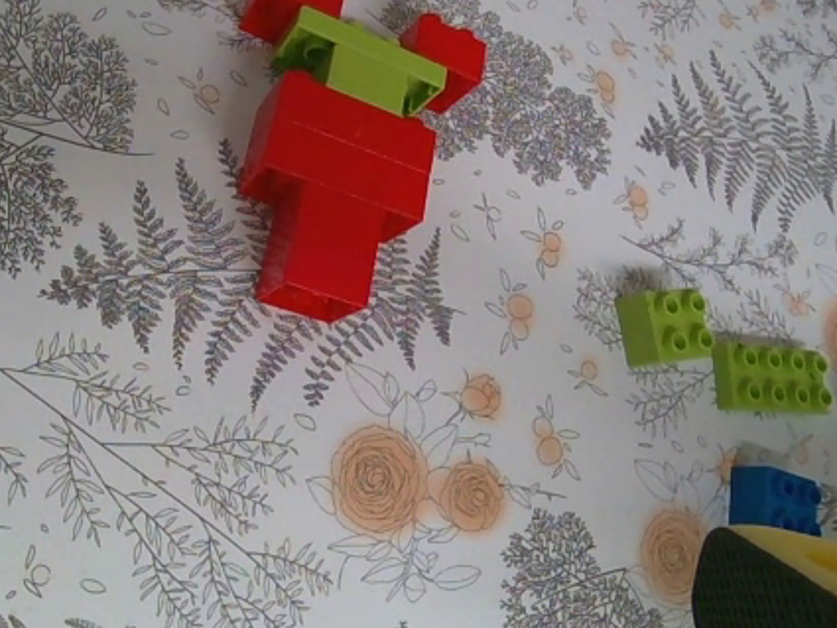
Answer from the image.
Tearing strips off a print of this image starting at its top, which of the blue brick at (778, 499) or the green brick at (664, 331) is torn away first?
The green brick.
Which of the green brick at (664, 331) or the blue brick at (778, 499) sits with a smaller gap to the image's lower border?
The blue brick.
